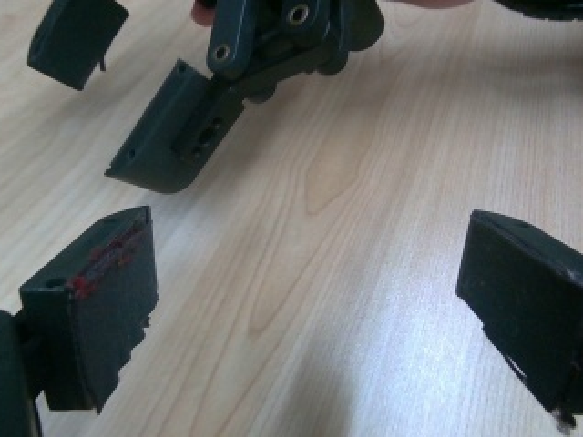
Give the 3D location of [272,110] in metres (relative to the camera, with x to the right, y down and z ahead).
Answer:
(-0.011, -0.058, 0.213)

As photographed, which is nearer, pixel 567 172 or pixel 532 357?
pixel 532 357

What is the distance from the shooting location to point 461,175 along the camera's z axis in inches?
7.89

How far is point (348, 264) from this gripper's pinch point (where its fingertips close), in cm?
5.6

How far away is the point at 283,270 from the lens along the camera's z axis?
161mm

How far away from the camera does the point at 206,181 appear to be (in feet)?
0.60

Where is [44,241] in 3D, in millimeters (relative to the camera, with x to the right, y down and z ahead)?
(-101, 9, 156)

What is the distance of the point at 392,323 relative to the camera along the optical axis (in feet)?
0.50

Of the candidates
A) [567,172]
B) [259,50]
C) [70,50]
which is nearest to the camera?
[259,50]

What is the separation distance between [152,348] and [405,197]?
0.13m

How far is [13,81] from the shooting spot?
20.6 centimetres

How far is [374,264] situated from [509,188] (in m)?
0.09

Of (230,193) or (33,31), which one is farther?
(33,31)

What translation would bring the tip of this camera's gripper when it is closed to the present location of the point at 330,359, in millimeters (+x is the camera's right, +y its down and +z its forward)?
(10, 43, 29)

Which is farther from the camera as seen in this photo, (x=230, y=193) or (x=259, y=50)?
(x=230, y=193)

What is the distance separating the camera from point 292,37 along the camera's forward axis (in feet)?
0.32

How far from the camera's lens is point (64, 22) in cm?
15.1

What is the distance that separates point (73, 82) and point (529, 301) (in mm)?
182

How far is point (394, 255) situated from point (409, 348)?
3.9 centimetres

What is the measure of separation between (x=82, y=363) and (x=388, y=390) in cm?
10.8

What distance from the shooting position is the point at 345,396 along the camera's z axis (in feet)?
0.45

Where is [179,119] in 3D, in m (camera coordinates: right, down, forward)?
(-0.031, -0.028, 0.109)

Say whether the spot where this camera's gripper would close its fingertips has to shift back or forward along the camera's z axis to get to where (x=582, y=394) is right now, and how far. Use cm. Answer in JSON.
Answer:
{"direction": "back", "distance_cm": 4.3}

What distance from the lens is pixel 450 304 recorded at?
0.16m

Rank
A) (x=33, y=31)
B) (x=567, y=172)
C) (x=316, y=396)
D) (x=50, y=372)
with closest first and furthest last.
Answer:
1. (x=50, y=372)
2. (x=316, y=396)
3. (x=567, y=172)
4. (x=33, y=31)

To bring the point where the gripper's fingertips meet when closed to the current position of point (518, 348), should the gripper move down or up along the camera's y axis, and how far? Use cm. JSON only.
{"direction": "down", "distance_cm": 1.9}

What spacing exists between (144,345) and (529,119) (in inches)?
9.13
